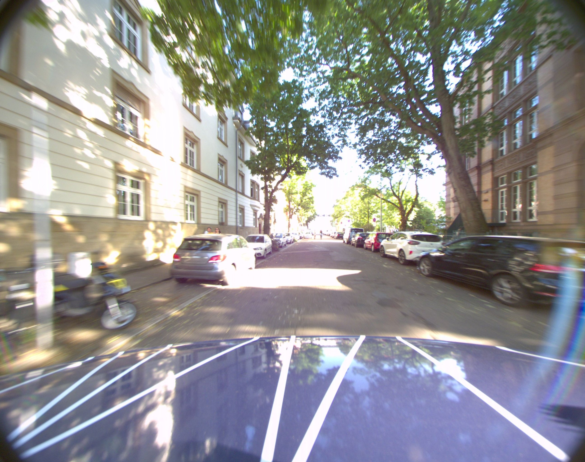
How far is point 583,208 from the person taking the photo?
955 centimetres

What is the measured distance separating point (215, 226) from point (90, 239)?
7985 mm

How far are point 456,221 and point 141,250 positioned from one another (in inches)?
904

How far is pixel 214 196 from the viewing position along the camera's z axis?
14.0m

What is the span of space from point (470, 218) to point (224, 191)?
15.6 m

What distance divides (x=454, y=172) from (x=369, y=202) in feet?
83.9

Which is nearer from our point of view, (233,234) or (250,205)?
(233,234)

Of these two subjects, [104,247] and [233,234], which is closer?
[104,247]

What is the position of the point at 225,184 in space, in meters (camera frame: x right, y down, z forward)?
(-5.27, -3.75, 15.92)

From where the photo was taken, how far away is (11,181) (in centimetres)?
473

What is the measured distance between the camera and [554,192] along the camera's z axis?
424 inches

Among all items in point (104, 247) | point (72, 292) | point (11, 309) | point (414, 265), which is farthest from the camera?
point (414, 265)

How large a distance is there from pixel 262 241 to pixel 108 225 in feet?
24.6

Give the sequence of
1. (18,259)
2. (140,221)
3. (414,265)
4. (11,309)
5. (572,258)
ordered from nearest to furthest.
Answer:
1. (11,309)
2. (572,258)
3. (18,259)
4. (140,221)
5. (414,265)

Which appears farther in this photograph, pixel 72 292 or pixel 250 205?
pixel 250 205

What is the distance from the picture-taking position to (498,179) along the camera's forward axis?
1552 cm

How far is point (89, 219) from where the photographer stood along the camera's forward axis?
6376 mm

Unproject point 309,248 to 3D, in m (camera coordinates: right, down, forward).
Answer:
(1.45, 1.31, 18.24)

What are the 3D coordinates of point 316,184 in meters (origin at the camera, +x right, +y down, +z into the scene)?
(3.29, -6.96, 29.61)

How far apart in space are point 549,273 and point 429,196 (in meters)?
60.8

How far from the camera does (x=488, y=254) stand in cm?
495

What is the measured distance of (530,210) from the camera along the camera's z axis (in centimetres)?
1517

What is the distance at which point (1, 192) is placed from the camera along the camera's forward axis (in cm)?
463
